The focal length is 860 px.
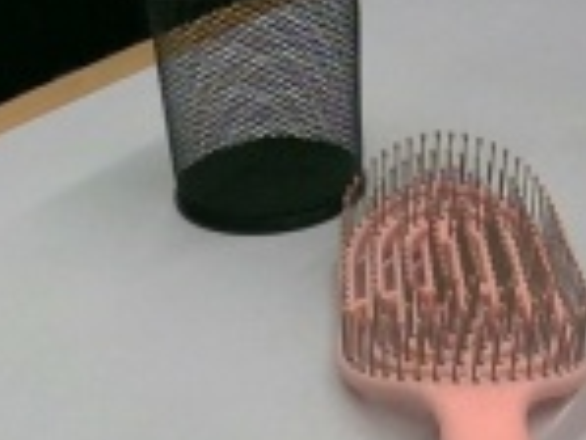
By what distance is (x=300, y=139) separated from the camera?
13.37 inches

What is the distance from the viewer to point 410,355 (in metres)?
0.244

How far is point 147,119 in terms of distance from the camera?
48.0 cm

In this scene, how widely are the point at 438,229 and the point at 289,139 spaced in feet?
0.243

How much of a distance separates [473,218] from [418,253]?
1.10 inches

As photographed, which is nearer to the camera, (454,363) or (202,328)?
(454,363)

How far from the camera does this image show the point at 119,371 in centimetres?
27.6

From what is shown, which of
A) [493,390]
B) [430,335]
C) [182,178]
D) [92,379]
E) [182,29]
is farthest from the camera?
[182,178]

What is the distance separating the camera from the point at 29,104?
58.9cm

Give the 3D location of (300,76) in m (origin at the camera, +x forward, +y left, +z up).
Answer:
(0.327, -0.002, 0.052)

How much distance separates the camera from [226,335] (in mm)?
290

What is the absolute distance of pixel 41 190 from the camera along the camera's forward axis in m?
0.409

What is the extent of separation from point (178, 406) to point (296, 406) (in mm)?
36

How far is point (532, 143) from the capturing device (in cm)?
40.7

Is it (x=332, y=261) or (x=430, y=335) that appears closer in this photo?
(x=430, y=335)

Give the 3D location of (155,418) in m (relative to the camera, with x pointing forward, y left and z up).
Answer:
(0.253, 0.042, -0.060)

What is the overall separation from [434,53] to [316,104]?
0.218 metres

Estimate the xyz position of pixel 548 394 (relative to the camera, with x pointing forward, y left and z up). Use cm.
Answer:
(23.8, -6.9, -4.8)

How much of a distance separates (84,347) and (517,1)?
0.431 metres

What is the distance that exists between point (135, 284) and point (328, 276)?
0.073 meters

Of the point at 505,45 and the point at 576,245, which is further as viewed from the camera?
the point at 505,45

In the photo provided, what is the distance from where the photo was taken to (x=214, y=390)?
0.263m

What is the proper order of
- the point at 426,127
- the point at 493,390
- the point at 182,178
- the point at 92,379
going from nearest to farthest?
the point at 493,390 → the point at 92,379 → the point at 182,178 → the point at 426,127
